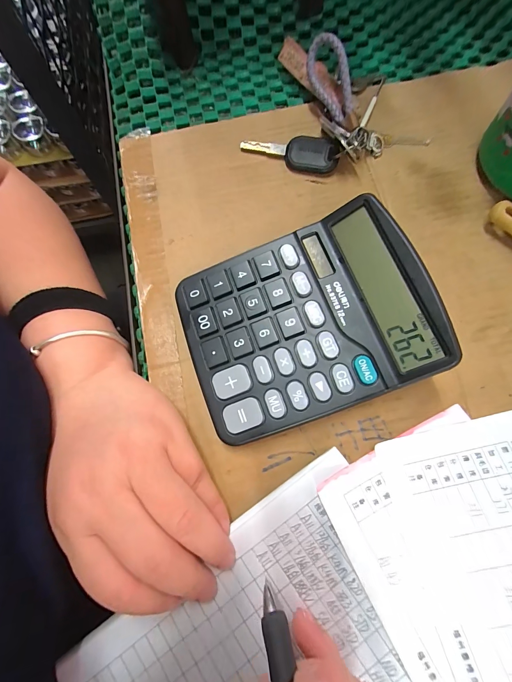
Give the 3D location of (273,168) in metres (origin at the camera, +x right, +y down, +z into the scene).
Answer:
(0.014, -0.141, 0.249)

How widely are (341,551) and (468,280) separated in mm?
196

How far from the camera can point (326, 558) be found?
0.547ft

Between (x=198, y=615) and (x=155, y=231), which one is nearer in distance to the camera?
(x=198, y=615)

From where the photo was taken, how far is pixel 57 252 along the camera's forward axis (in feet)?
0.753

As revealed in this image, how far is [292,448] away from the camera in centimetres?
19.1

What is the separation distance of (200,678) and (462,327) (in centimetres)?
25.5

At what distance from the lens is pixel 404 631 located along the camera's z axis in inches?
5.88

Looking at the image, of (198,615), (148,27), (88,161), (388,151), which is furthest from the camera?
(88,161)

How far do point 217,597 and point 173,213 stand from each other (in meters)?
0.254

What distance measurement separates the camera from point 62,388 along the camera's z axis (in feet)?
0.579

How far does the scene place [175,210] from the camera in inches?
9.47

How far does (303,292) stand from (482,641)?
7.62 inches

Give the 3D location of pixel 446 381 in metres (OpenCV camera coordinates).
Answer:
(0.125, 0.027, 0.200)

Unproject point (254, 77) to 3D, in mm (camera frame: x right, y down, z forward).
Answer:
(-1, -244, 282)

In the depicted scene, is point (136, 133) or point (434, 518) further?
point (136, 133)

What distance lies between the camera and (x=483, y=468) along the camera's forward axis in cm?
16.9

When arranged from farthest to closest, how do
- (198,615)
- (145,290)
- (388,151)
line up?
(388,151) → (145,290) → (198,615)

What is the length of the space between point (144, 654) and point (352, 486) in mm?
139

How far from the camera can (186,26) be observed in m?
0.288

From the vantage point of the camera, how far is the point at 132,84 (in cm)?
27.7

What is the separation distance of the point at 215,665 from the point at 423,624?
0.106 metres

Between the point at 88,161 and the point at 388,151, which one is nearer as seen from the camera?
the point at 388,151
